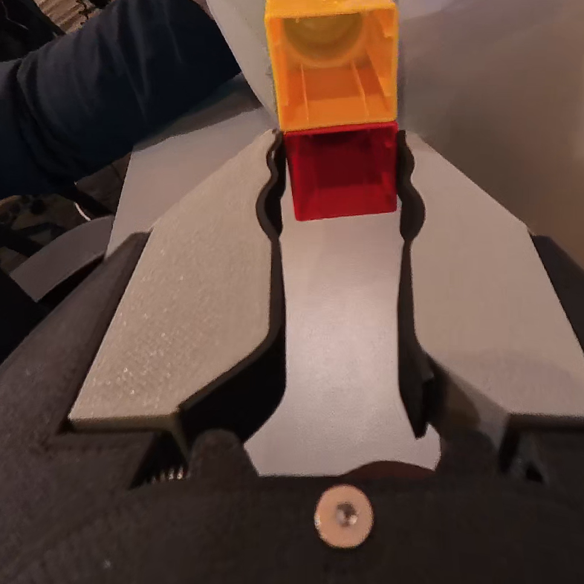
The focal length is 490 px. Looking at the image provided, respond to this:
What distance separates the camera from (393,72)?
4.18 inches

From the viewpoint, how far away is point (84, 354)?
0.078 metres

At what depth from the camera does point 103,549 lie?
0.056m

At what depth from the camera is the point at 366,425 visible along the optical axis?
19.5 centimetres

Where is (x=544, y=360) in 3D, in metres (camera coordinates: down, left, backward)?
(0.009, -0.037, -0.071)

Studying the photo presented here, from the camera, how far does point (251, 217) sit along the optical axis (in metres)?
0.098

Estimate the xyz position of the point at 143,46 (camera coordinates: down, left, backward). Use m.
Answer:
(-0.175, 0.104, -0.325)

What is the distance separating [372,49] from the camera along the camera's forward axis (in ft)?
0.342

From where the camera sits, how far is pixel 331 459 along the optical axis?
19.9 cm

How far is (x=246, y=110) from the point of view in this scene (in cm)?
33.6

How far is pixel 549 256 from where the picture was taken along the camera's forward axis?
3.35 inches
